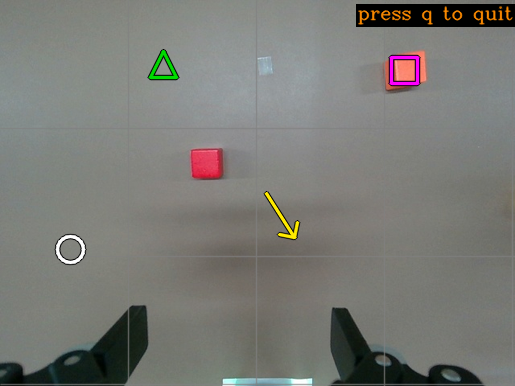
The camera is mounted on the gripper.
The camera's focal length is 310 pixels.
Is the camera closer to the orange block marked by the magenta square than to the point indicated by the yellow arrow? yep
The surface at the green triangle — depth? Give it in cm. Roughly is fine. 55
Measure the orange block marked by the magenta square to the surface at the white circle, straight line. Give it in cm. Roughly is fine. 69
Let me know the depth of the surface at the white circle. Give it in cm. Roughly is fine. 61
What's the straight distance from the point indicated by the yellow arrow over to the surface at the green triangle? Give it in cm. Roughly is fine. 40
